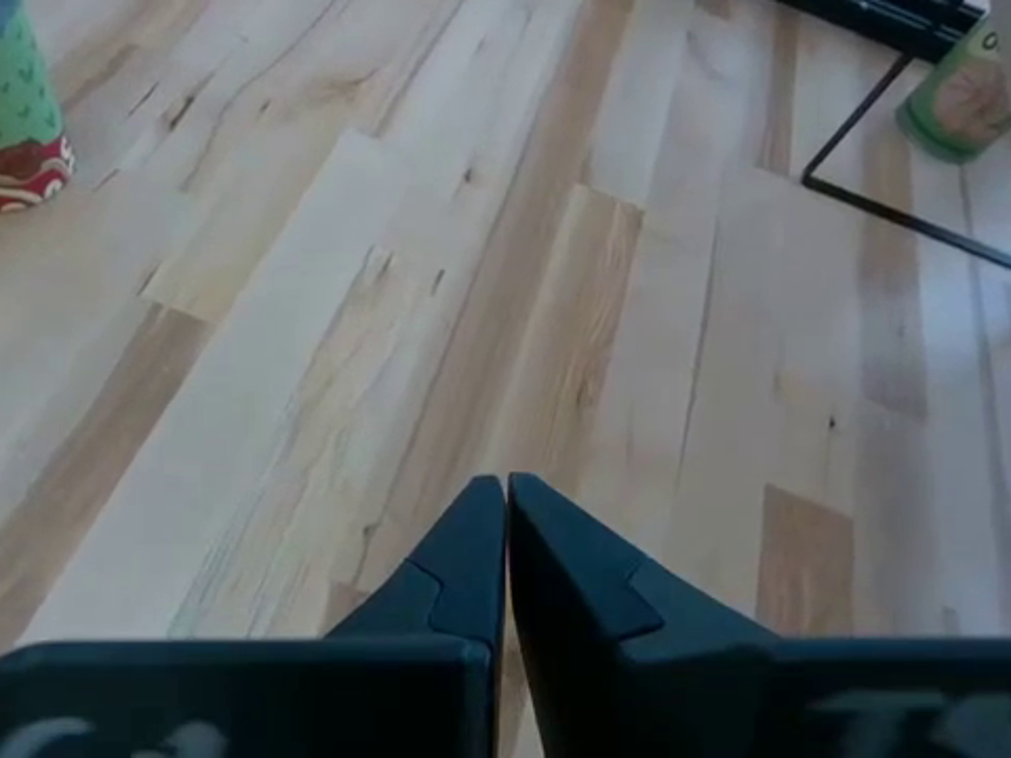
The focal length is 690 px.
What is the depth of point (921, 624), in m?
0.306
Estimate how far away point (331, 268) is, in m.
0.335
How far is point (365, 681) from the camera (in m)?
0.035
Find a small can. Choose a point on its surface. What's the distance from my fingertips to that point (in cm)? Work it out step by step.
Where the fingertips would meet: at (503, 505), depth ≈ 11.0 cm
Small can: at (955, 116), depth ≈ 47.4 cm
Ahead = object depth - fingertip depth = 47.4 - 11.0 = 36.4 cm
Right of the fingertips ≈ 35.1 cm
Down from the fingertips ≈ -20.8 cm
Straight-line distance = sqrt(ahead^2 + right^2 + down^2) = sqrt(36.4^2 + 35.1^2 + (-20.8)^2) = 54.7 cm
